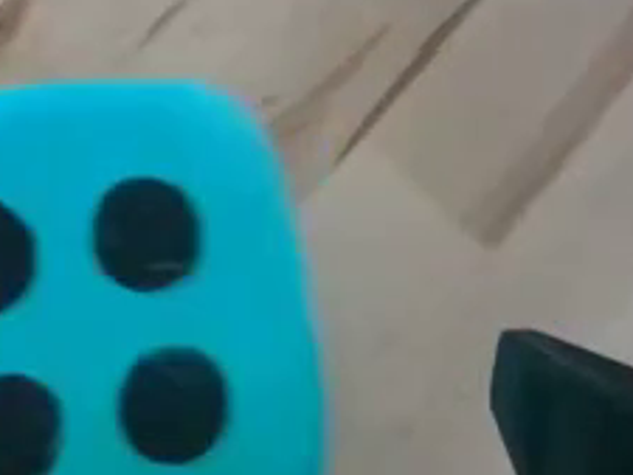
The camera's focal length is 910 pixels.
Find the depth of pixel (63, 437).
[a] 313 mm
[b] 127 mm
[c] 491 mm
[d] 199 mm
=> b
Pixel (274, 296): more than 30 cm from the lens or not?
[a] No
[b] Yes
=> a
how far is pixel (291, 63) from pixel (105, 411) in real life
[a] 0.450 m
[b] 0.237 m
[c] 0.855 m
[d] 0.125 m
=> d
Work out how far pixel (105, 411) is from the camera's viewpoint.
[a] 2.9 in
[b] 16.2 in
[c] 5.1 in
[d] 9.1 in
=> c
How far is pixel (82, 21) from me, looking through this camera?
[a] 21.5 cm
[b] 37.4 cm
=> a
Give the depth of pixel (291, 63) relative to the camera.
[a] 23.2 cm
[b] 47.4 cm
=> a
